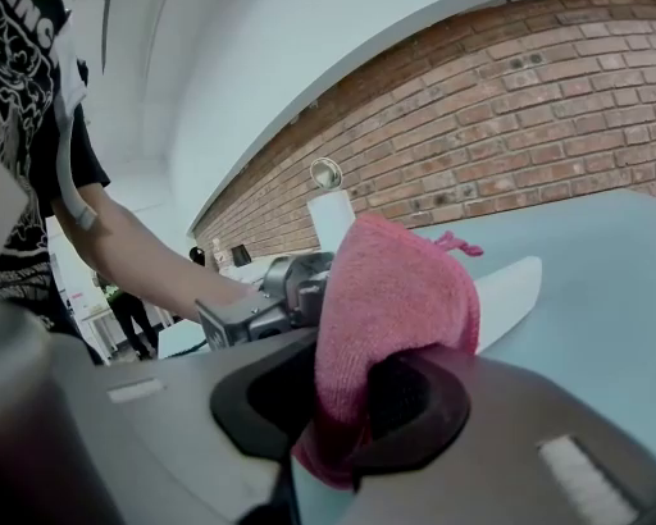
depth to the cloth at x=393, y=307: 85 mm.
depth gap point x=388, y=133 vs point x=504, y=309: 425 mm.
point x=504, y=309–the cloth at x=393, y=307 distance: 174 mm.
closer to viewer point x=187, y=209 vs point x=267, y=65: Point x=267, y=65.
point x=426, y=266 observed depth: 85 mm.
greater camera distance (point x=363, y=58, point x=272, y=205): Point x=272, y=205.
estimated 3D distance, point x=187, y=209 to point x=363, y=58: 2897 mm.
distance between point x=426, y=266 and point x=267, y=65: 1159 mm.
